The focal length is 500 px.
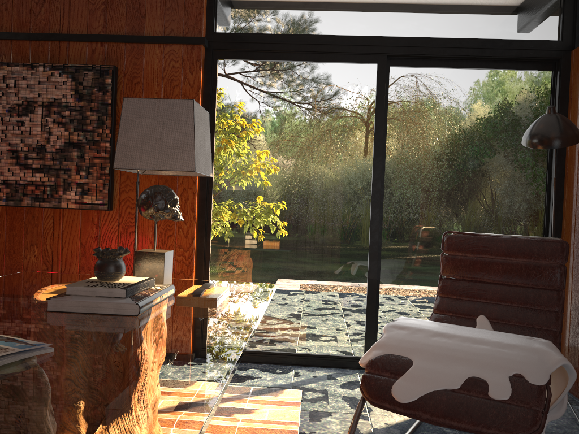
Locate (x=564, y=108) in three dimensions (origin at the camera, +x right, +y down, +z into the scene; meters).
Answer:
(1.63, -0.64, 2.97)

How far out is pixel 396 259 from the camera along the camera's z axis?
3.10 metres

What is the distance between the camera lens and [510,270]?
95.9 inches

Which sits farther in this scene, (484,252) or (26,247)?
(26,247)

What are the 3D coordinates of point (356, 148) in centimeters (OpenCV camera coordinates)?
(41, -42, 306)

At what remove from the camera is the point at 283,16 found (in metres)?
3.07

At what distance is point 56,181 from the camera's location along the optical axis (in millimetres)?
3010

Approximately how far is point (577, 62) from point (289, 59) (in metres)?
1.67

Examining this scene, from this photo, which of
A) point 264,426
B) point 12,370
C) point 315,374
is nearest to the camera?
point 12,370

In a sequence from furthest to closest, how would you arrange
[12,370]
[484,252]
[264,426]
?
[484,252] > [264,426] > [12,370]

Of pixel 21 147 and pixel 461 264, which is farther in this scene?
pixel 21 147

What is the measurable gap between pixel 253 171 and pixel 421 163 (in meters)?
1.04

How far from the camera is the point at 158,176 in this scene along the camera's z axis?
3047mm

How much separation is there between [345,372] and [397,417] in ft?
2.16

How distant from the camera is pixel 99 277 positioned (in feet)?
5.39

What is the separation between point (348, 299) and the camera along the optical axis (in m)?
3.08

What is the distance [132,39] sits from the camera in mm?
3023

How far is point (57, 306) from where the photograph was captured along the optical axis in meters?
1.49

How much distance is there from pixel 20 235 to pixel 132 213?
2.37 ft

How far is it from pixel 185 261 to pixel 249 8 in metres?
1.60

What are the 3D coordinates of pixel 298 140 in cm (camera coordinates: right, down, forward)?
(6, -47, 308)

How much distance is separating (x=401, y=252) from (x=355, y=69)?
45.5 inches
